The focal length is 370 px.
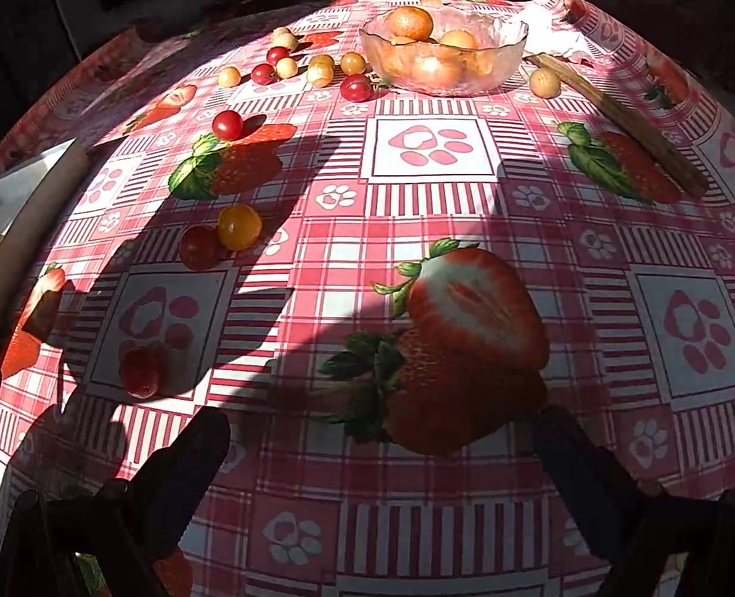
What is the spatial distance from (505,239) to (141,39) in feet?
2.65

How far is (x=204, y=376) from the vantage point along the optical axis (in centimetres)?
13.3

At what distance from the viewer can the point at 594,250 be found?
0.487 ft

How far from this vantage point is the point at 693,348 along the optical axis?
0.12 meters

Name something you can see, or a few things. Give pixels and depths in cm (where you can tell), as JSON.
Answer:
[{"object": "wooden stick", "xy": [622, 120], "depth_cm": 20.3}, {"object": "glass bowl", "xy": [501, 61]}]

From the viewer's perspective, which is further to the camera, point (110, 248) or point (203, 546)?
point (110, 248)

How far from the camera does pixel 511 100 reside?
0.23 metres

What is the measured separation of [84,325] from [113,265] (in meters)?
0.04

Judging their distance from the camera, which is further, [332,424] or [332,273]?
[332,273]

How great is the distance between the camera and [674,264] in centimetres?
14.0

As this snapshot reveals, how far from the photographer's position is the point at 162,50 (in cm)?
47.9

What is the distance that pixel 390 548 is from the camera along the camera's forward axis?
0.308ft

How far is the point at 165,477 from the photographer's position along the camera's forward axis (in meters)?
0.07

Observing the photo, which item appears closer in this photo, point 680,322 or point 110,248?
point 680,322

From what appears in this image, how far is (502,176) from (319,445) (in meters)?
0.16

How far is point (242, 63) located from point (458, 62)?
266 mm

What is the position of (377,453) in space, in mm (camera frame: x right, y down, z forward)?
(3, 51, 112)

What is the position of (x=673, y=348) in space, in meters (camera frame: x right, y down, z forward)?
(0.133, 0.021, 0.117)
